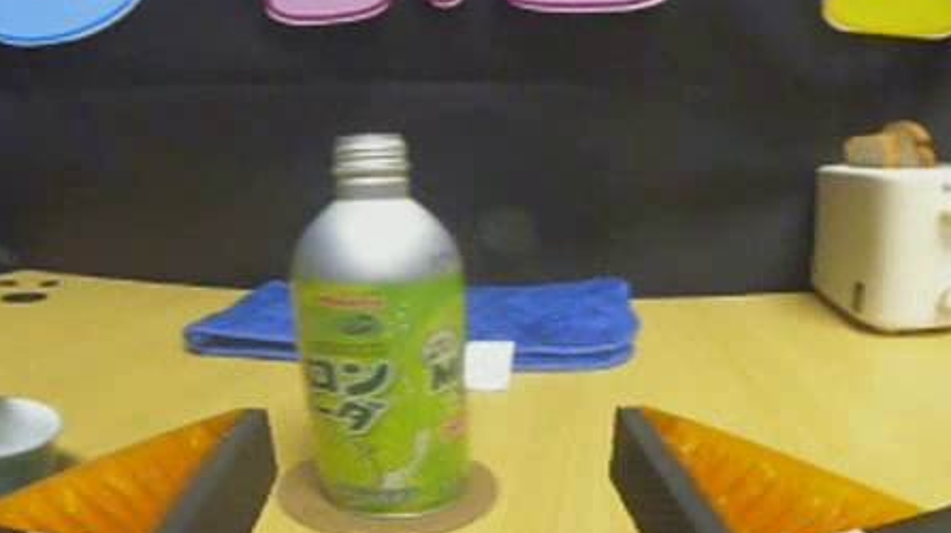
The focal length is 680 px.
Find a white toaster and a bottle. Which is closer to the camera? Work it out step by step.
White toaster: at (909, 263), depth: about 39.3 cm
Bottle: at (378, 278), depth: about 22.3 cm
Comparison: 22.3 < 39.3
Closer to the camera: bottle
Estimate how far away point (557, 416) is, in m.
0.356
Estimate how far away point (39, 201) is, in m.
0.649
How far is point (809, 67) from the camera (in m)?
0.532
